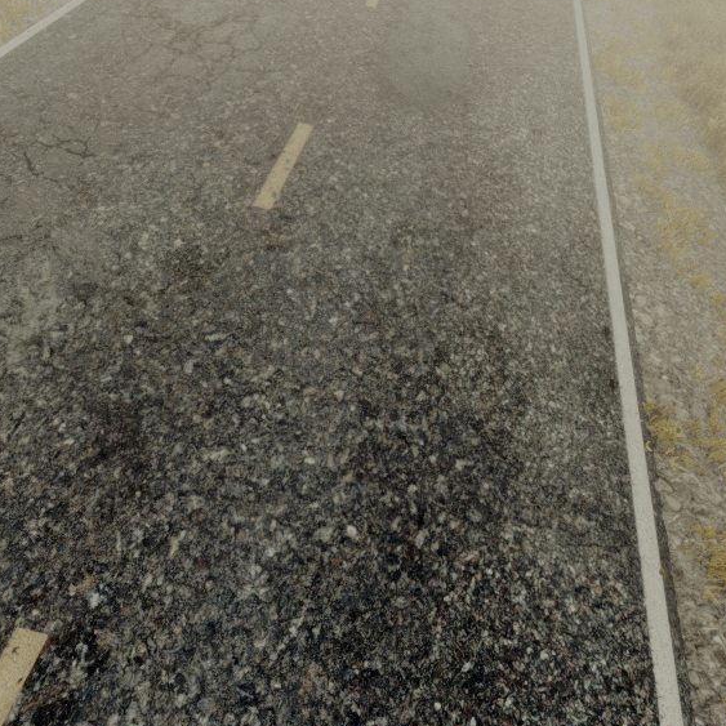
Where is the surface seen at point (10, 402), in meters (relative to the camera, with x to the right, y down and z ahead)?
(-2.31, 0.26, 2.73)

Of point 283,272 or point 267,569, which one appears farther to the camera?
point 283,272

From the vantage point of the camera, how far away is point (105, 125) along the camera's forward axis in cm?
432

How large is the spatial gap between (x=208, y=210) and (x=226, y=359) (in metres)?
1.62

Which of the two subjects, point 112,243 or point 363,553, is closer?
point 363,553

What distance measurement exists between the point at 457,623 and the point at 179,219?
3839mm

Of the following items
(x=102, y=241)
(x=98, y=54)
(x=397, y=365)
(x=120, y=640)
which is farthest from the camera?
(x=98, y=54)

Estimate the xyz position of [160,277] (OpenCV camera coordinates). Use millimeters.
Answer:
(-1646, -691, 3396)

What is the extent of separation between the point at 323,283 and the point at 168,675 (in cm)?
283

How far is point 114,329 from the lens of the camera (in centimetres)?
310

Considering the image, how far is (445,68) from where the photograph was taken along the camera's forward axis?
594cm

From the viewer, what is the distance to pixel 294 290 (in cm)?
352

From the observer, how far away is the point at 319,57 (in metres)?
5.57

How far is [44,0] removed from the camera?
5.86m

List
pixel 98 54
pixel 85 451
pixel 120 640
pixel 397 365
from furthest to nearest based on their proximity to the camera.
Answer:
pixel 98 54 → pixel 397 365 → pixel 85 451 → pixel 120 640

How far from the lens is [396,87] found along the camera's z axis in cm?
547

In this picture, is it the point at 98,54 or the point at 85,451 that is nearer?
the point at 85,451

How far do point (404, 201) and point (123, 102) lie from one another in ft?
10.6

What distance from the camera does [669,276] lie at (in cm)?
472

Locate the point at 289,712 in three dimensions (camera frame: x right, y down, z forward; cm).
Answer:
(-38, 182, 211)

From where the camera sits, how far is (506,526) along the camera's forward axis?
2.79 metres

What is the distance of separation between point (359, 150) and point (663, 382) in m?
3.94

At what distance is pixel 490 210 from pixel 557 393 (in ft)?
7.22
